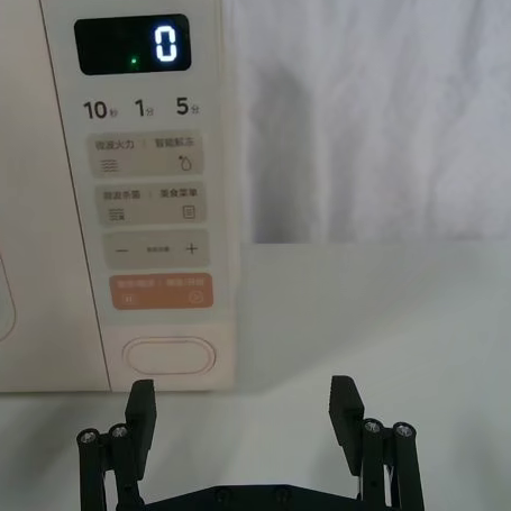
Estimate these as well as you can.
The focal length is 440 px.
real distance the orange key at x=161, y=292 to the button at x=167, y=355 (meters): 0.045
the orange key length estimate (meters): 0.059
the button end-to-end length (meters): 0.056
